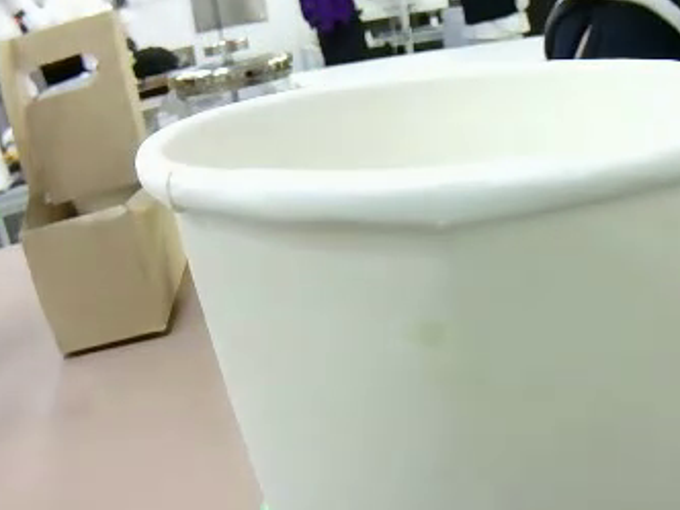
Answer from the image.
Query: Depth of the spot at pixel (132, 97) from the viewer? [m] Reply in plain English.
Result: In camera coordinates, the spot at pixel (132, 97) has a depth of 0.547 m.
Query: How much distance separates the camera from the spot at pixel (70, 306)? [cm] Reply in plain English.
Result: The spot at pixel (70, 306) appears at a camera distance of 49.5 cm.
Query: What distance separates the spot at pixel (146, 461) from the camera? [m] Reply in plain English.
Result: The camera is separated from the spot at pixel (146, 461) by 0.366 m.
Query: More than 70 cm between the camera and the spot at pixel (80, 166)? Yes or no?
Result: No.
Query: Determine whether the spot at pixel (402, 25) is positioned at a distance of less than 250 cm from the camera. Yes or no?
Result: No.
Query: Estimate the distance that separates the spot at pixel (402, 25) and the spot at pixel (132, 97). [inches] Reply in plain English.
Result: Measured in 3D, the distance from the spot at pixel (402, 25) to the spot at pixel (132, 97) is 185.7 in.
